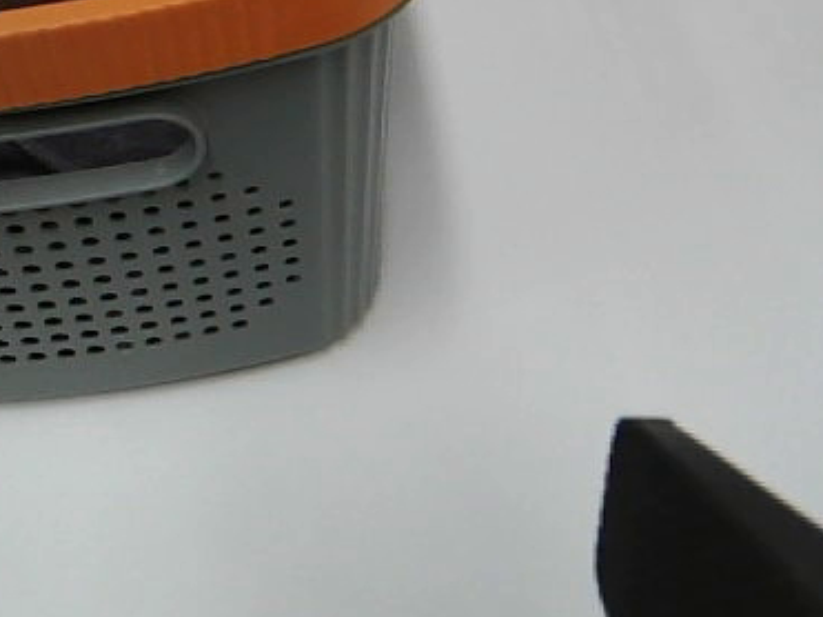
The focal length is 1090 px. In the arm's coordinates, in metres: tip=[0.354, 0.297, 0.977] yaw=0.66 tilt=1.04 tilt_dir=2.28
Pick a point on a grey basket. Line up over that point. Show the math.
Grey basket: at (76, 294)
Where the gripper would land: below the image
Gap right in the image ~ -0.077 m
Gap up in the image ~ 0.151 m
Image right, in the arm's axes = (cos(yaw), sin(yaw)) = (cos(0.66), sin(0.66)) = (0.790, 0.613)
Image up, in the arm's axes = (-sin(yaw), cos(yaw)) = (-0.613, 0.790)
Move = gap right * image right + gap up * image up = -0.077 * (0.790, 0.613) + 0.151 * (-0.613, 0.790) = (-0.153, 0.072) m
New position = tip + move = (0.354, 0.297) + (-0.153, 0.072) = (0.201, 0.369) m
Length of the move = sqrt((-0.153)**2 + 0.072**2) = 0.169 m
Already lined up (within 0.02 m)? 0.169 >= 0.02, so no
